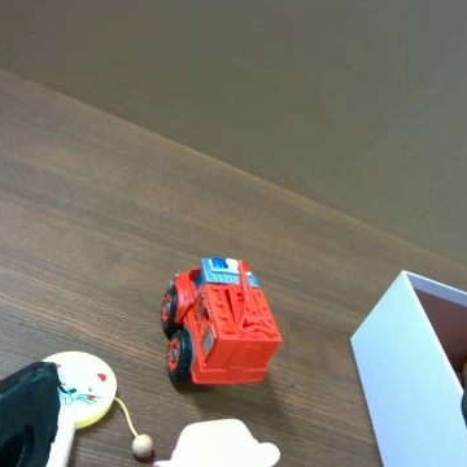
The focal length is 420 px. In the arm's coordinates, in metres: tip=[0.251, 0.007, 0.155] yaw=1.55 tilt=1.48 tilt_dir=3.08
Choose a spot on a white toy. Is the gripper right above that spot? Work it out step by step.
White toy: pixel (215, 443)
Where the gripper would land: below the image
Gap right in the image ≈ 0.030 m
Gap up in the image ≈ 0.066 m
Image right, in the arm's axes = (cos(yaw), sin(yaw)) = (cos(1.55), sin(1.55)) = (0.021, 1.000)
Image up, in the arm's axes = (-sin(yaw), cos(yaw)) = (-1.000, 0.021)
Move = gap right × image right + gap up × image up = 0.030 × (0.021, 1.000) + 0.066 × (-1.000, 0.021) = (-0.065, 0.031) m
Target = tip + move = (0.251, 0.007) + (-0.065, 0.031) = (0.186, 0.038) m
Distance to move = √((-0.065)² + 0.031²) = 0.072 m
Lined up (within 0.02 m)? 0.072 ≥ 0.02, so no
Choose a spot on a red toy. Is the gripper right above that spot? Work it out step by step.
Red toy: pixel (218, 319)
Where the gripper would land: below the image
Gap right in the image ≈ 0.015 m
Gap up in the image ≈ 0.129 m
Image right, in the arm's axes = (cos(yaw), sin(yaw)) = (cos(1.55), sin(1.55)) = (0.021, 1.000)
Image up, in the arm's axes = (-sin(yaw), cos(yaw)) = (-1.000, 0.021)
Move = gap right × image right + gap up × image up = 0.015 × (0.021, 1.000) + 0.129 × (-1.000, 0.021) = (-0.129, 0.018) m
Target = tip + move = (0.251, 0.007) + (-0.129, 0.018) = (0.122, 0.025) m
Distance to move = √((-0.129)² + 0.018²) = 0.130 m
Lined up (within 0.02 m)? 0.130 ≥ 0.02, so no
